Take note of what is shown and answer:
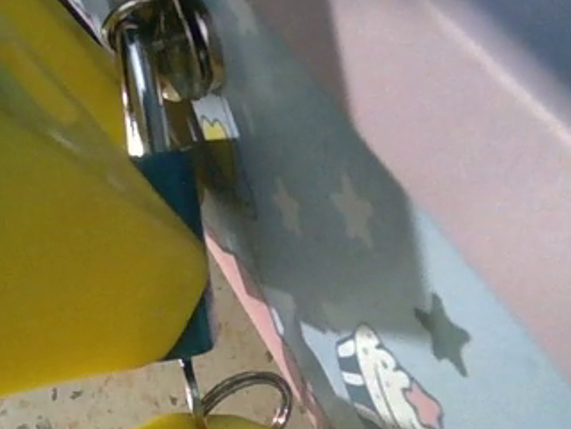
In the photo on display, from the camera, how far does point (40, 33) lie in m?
0.097

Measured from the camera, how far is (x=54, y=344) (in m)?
0.067

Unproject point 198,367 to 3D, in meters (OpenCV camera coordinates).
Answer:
(-0.019, 0.033, 0.150)

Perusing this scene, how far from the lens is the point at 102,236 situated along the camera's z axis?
6.4 centimetres

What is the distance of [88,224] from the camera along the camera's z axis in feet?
0.203

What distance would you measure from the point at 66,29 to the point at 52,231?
0.050 meters

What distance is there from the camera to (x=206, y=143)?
0.100 meters

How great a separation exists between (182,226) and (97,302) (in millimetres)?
13

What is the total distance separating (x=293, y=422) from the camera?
5.54 inches

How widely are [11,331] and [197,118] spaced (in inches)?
1.78

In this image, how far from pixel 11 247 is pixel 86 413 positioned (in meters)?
0.103

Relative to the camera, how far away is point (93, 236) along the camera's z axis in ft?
0.207

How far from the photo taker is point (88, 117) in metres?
0.073

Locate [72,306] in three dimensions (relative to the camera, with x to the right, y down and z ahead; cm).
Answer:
(-2.1, 0.9, 6.6)

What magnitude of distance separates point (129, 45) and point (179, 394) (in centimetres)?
8.6

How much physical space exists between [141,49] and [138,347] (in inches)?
1.46

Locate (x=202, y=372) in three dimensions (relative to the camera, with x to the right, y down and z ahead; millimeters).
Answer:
(-18, 34, 149)

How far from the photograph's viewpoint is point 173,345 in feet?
0.263
